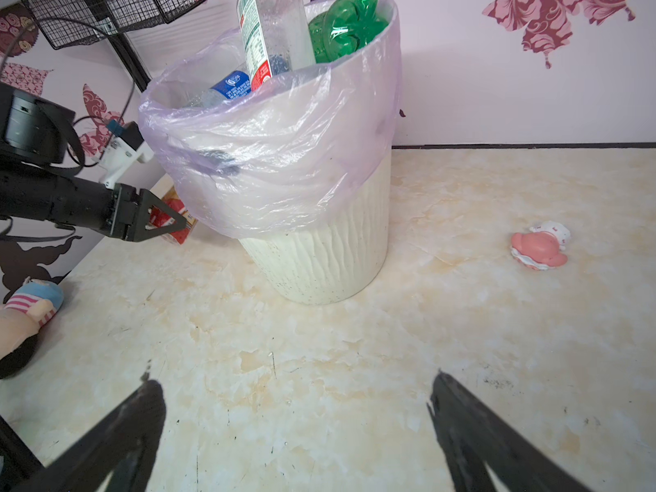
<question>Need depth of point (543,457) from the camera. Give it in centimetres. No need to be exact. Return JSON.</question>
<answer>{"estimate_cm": 7}</answer>
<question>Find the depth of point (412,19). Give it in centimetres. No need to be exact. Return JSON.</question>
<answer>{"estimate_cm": 50}</answer>
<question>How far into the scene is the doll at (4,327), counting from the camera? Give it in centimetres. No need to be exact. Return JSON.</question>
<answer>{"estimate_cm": 42}</answer>
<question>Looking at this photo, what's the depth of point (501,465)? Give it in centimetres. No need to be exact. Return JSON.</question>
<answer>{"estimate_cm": 8}</answer>
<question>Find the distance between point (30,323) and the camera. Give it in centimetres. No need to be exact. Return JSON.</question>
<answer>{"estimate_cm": 46}</answer>
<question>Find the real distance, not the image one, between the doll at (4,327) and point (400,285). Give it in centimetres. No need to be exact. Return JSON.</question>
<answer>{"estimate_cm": 67}</answer>
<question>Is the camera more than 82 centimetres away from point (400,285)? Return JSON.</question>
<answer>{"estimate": false}</answer>
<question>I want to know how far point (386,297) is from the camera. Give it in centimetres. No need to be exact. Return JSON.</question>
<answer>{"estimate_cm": 42}</answer>
